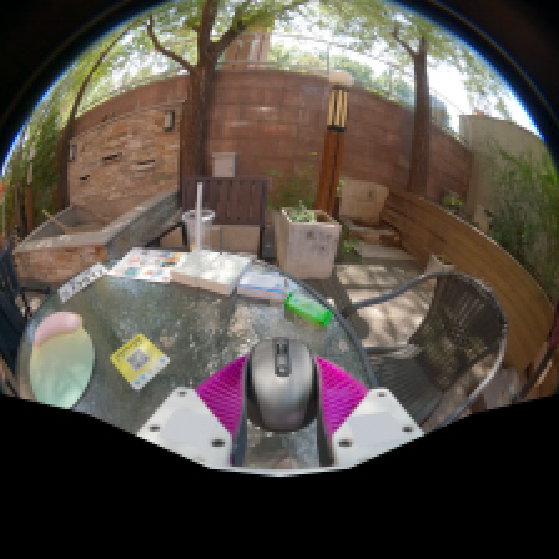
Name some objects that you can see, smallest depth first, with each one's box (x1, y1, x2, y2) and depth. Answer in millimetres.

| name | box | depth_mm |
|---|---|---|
| yellow QR code card | [110, 334, 170, 389] | 273 |
| green plastic box | [284, 292, 332, 327] | 414 |
| white tissue pack | [237, 272, 287, 302] | 447 |
| black wicker chair | [342, 272, 507, 427] | 636 |
| brown wooden bench | [150, 177, 270, 257] | 1120 |
| stone planter | [275, 207, 342, 280] | 1747 |
| wooden lamp post | [314, 70, 352, 215] | 1958 |

